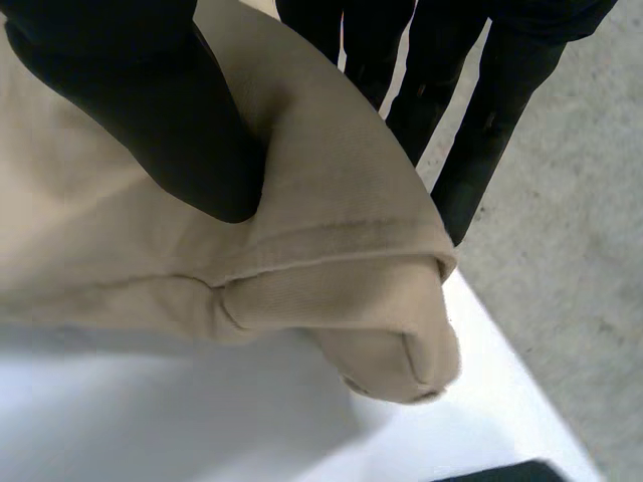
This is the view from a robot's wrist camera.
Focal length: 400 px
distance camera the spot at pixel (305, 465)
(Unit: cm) 20.8 cm
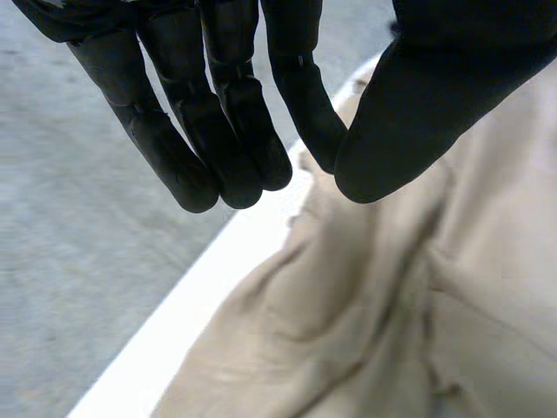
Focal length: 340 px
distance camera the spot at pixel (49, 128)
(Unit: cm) 52.3 cm
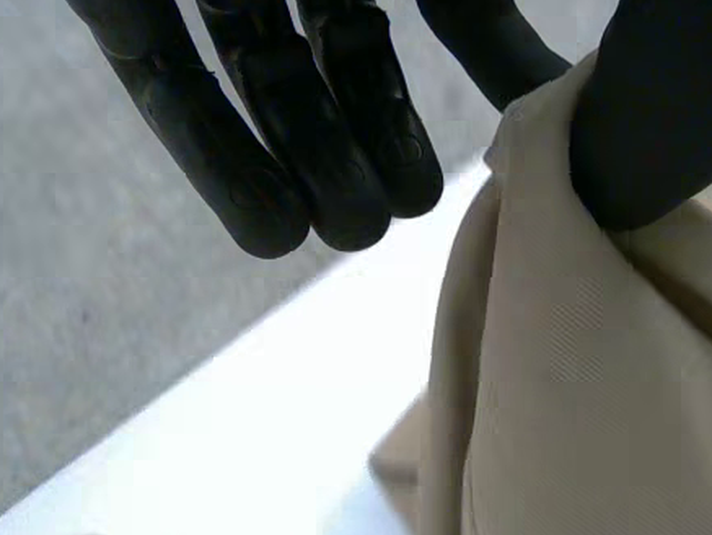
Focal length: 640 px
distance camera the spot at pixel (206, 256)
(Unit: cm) 62.4 cm
